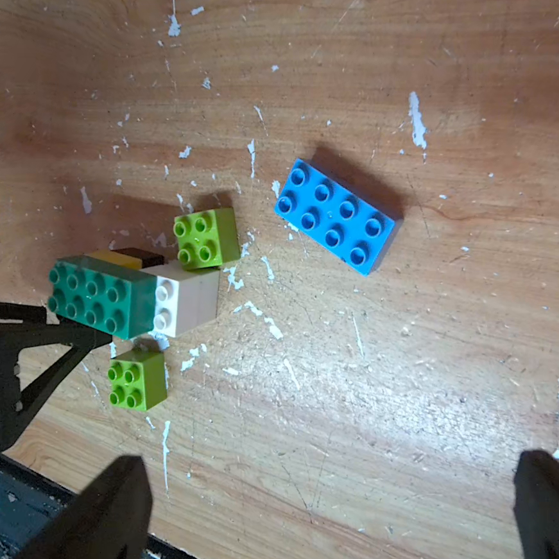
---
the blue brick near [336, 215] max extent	6.5 cm
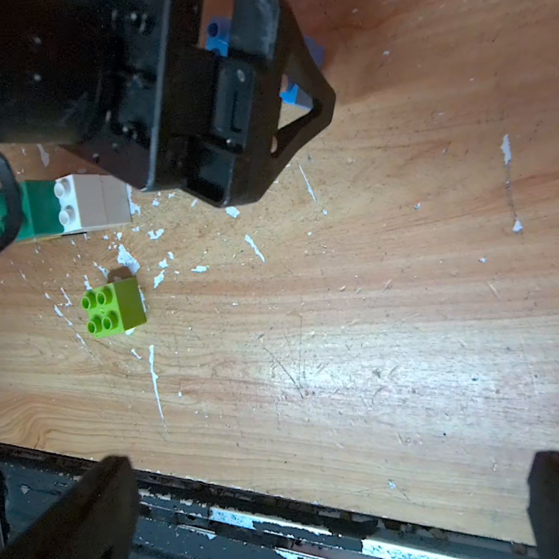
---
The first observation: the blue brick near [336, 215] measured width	3.1 cm
